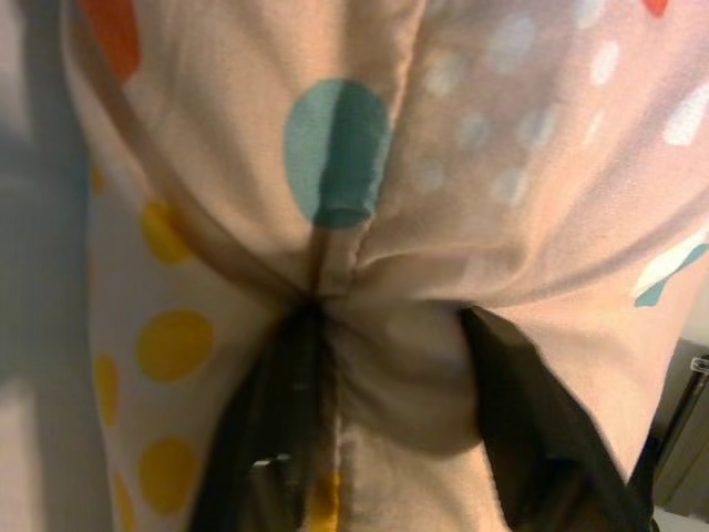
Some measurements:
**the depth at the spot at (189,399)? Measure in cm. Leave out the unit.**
9.1

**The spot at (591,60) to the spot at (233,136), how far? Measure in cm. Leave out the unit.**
6.3

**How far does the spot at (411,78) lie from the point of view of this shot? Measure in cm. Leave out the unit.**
7.5

